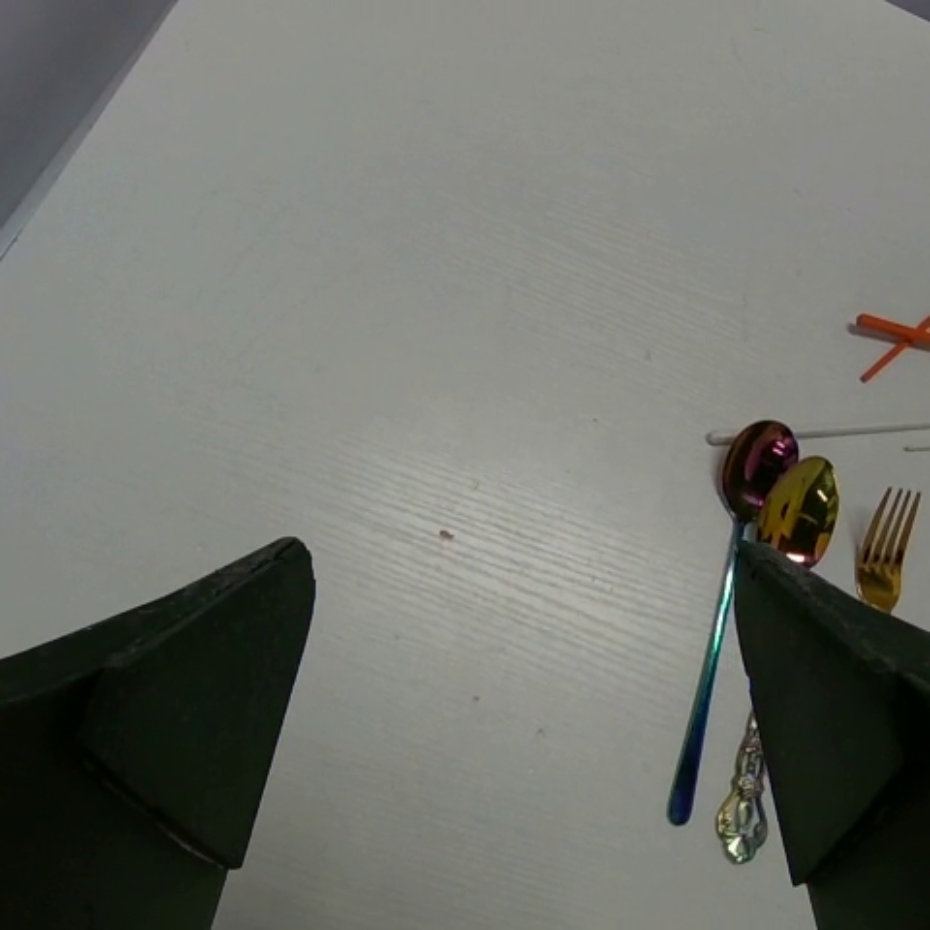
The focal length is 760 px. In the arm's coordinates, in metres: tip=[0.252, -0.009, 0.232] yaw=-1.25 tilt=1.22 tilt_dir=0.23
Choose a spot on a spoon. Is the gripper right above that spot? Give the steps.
Spoon: at (762, 454)
Where the gripper would land: (423, 657)
Offset right in the picture ≈ 0.168 m
Offset up in the picture ≈ 0.105 m
Picture right, in the arm's axes = (cos(yaw), sin(yaw)) = (cos(-1.25), sin(-1.25)) = (0.315, -0.949)
Picture up, in the arm's axes = (-sin(yaw), cos(yaw)) = (0.949, 0.315)
Move = offset right * picture right + offset up * picture up = 0.168 * (0.315, -0.949) + 0.105 * (0.949, 0.315) = (0.153, -0.126) m
New position = tip + move = (0.252, -0.009) + (0.153, -0.126) = (0.405, -0.135) m
Length of the move = sqrt(0.153^2 + (-0.126)^2) = 0.198 m
Lined up (within 0.02 m)? 0.198 >= 0.02, so no
